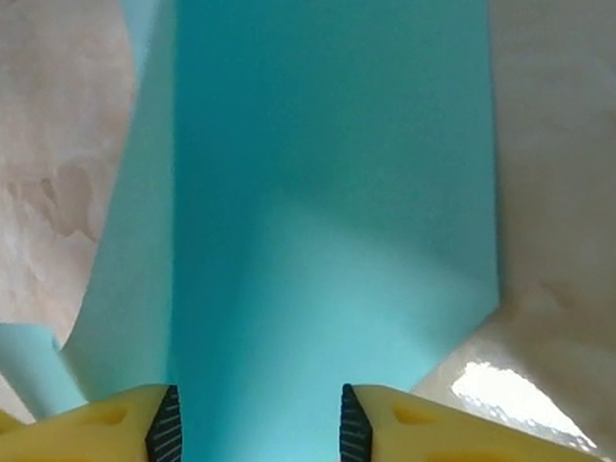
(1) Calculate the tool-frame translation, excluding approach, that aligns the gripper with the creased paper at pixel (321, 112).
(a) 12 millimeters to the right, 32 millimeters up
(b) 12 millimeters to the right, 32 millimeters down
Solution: a
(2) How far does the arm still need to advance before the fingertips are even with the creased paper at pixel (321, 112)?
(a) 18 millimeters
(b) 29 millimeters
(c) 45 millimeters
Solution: c
